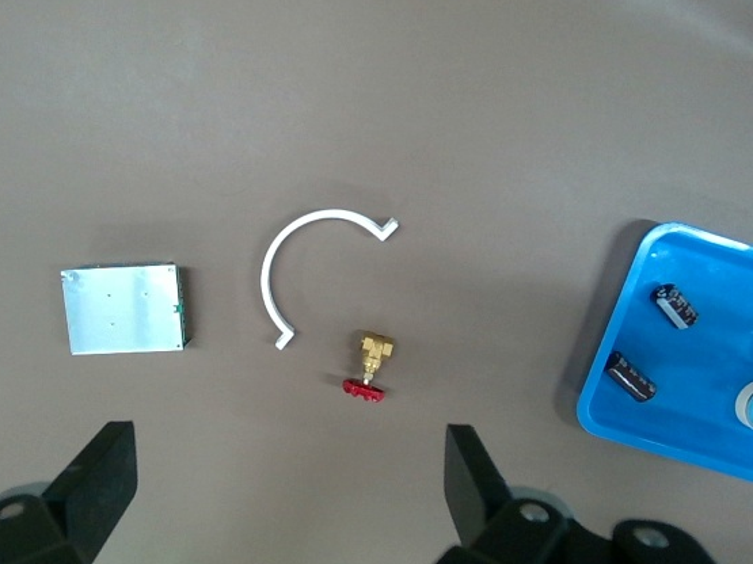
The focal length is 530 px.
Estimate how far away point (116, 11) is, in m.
0.577
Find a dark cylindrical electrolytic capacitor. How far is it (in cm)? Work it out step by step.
Pixel: (634, 383)
Opposite edges: (608, 358), (650, 398)
Size in the image = sqrt((650 - 608)^2 + (398 - 358)^2) = 58 px
Actual size ≈ 6.9 cm
Depth = focal length * actual size / size in the image = 530 * 6.9 / 58 = 63.1 cm
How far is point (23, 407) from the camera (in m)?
0.645
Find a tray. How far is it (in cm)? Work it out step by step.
Pixel: (700, 364)
Opposite edges: (661, 454), (723, 237)
Size in the image = sqrt((723 - 661)^2 + (454 - 237)^2) = 226 px
Actual size ≈ 26.4 cm
Depth = focal length * actual size / size in the image = 530 * 26.4 / 226 = 61.9 cm
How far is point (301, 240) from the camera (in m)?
0.614
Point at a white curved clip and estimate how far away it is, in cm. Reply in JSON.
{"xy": [380, 231], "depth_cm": 59.2}
